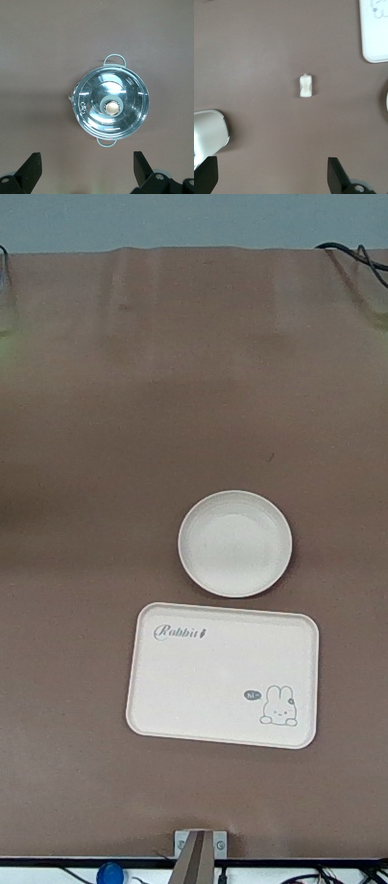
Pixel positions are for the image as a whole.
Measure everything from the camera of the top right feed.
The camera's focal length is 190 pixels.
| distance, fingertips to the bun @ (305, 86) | 15.8 in |
